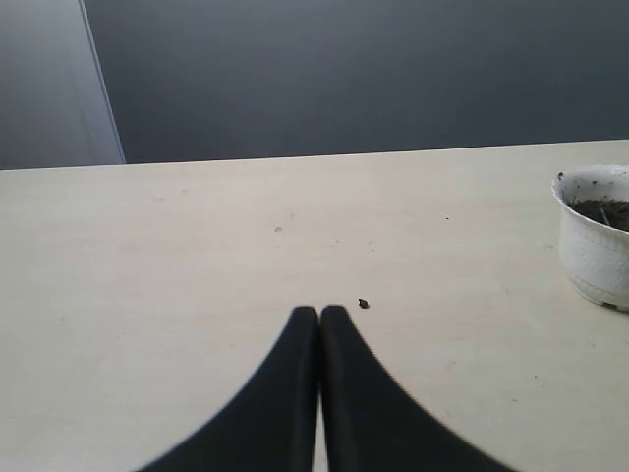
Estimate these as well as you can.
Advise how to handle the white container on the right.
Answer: Keep it upright to avoid spilling
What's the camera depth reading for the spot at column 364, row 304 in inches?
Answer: 16.7
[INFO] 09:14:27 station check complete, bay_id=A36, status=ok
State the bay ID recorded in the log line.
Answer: A36
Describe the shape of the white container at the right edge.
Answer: Round, with a flared rim
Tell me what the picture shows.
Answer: A pale, mostly bare surface with a white pot of dark material at the right edge, a few small specks, a dark gripper at the bottom and a grey backdrop.
